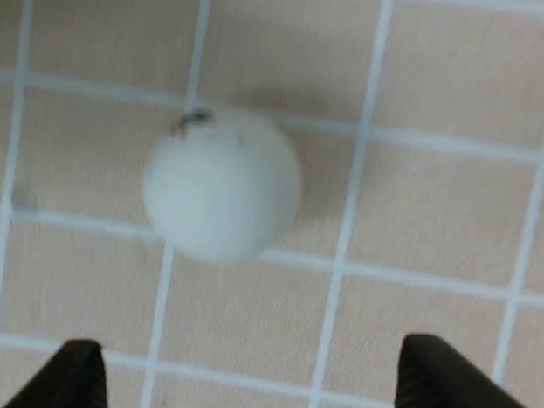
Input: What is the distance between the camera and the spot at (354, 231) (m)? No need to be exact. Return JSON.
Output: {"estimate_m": 0.22}
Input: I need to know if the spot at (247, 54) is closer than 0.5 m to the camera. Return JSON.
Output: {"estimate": true}
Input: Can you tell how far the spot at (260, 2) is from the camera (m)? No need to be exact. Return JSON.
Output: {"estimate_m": 0.20}
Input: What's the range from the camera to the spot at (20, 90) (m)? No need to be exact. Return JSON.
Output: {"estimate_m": 0.21}
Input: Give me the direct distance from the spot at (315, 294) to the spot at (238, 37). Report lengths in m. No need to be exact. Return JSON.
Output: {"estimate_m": 0.07}
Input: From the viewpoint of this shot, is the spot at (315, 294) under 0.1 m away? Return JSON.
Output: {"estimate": false}
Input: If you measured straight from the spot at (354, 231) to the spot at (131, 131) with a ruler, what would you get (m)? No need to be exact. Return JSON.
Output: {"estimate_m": 0.07}
